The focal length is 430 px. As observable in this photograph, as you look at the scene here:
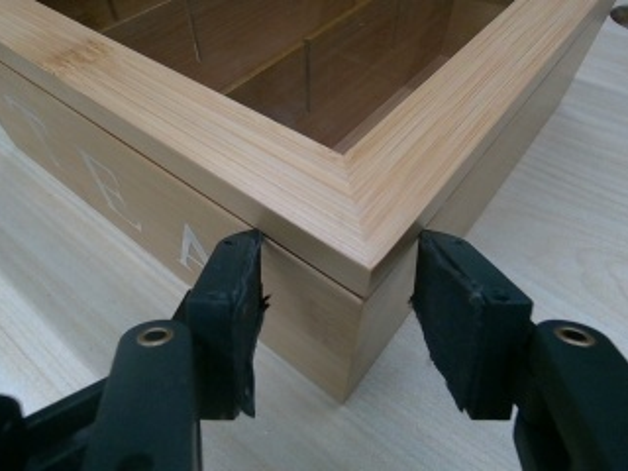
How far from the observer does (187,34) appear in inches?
7.92

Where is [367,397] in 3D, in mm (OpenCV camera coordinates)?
(19, 58, 153)

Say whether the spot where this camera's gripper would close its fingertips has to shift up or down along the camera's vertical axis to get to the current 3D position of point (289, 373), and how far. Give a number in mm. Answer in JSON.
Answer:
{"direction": "down", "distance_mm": 45}

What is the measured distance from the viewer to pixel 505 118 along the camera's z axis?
0.11m

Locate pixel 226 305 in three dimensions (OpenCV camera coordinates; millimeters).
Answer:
(-14, 11, 66)

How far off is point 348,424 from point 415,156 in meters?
0.10

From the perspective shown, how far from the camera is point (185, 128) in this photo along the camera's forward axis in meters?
0.10

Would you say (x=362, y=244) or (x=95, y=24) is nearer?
(x=362, y=244)

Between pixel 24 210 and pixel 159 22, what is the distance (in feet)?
0.37

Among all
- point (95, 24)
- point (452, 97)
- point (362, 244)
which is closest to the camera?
point (362, 244)

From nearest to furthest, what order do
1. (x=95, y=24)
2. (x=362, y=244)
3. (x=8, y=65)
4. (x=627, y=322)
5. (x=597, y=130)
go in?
(x=362, y=244), (x=8, y=65), (x=627, y=322), (x=95, y=24), (x=597, y=130)

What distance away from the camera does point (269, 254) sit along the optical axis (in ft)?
0.31

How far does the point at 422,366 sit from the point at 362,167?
99 mm

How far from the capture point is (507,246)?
195 mm

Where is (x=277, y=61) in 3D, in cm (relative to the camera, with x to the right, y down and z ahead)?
(-1.3, -6.2, 15.2)

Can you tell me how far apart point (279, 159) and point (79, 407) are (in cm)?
5.8

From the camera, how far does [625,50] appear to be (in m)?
0.30

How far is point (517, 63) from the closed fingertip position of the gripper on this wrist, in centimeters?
7.8

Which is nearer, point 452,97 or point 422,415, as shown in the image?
point 452,97

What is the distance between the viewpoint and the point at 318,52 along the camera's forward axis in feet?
0.57

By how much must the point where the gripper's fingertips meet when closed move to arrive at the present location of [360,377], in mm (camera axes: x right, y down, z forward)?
(10, 43, 35)

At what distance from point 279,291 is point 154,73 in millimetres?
68

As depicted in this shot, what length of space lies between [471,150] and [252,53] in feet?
0.60

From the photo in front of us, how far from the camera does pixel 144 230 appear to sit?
6.78 inches

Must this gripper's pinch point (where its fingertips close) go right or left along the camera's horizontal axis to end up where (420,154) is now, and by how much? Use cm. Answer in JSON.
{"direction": "right", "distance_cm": 1.7}

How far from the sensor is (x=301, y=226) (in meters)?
0.08
